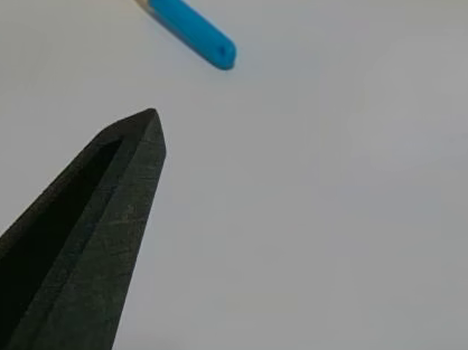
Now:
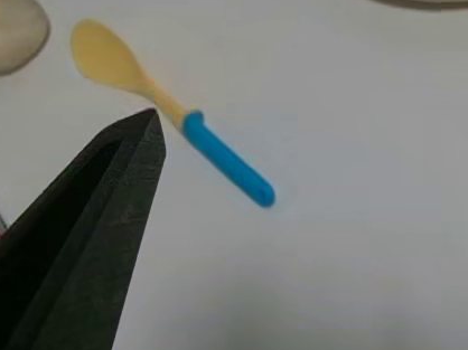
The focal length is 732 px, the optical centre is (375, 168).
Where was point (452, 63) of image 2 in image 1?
[442, 5]
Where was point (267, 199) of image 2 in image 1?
[225, 57]
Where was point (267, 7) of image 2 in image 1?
out of view
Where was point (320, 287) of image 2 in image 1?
[269, 134]
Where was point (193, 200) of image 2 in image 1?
[142, 55]
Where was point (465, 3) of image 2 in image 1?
out of view
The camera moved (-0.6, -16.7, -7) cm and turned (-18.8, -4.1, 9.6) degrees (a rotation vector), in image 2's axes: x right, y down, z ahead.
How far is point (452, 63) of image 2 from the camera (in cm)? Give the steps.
Match in image 1: (442, 5)
Lens distortion: small
Corrected for the turn = (442, 5) rotated by (18.8, 4.1, -9.6) degrees = (454, -296)
Parallax in y = -296 − 63 = -359 px
Pixels from centre = -296 − 168 = -464 px
Depth = (focal length × move down − pixels from centre × move ahead) ÷ parallax = (732 × (-16.7) − (-464) × (-7)) ÷ (-359) = (-12224.4 − 3248) ÷ (-359) = -15472.4 ÷ (-359) = 43.1 cm
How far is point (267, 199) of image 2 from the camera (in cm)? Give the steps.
Match in image 1: (225, 57)
Lens distortion: small
Corrected for the turn = (225, 57) rotated by (18.8, 4.1, -9.6) degrees = (227, -181)
Parallax in y = -181 − 199 = -380 px
Pixels from centre = -181 − 168 = -349 px
Depth = (focal length × move down − pixels from centre × move ahead) ÷ parallax = (732 × (-16.7) − (-349) × (-7)) ÷ (-380) = (-12224.4 − 2443) ÷ (-380) = -14667.4 ÷ (-380) = 38.6 cm
